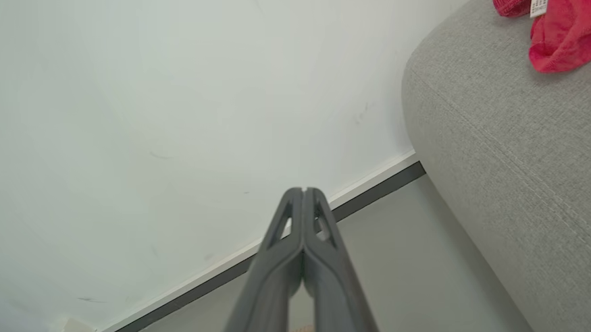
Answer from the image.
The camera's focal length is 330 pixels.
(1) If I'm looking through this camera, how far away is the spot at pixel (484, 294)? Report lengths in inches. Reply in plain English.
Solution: About 19.0in from the camera.
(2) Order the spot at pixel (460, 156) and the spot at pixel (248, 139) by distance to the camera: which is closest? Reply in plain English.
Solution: Should be the spot at pixel (460, 156).
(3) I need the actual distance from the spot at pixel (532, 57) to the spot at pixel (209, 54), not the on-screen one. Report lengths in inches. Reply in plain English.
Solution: 18.0in
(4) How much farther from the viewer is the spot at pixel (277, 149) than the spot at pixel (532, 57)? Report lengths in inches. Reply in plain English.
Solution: That's about 16.2in.
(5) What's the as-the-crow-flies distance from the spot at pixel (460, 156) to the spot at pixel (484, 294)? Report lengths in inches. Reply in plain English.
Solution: The distance is about 12.2in.
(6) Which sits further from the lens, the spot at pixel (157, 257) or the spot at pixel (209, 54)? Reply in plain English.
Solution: The spot at pixel (157, 257) is the more distant one.
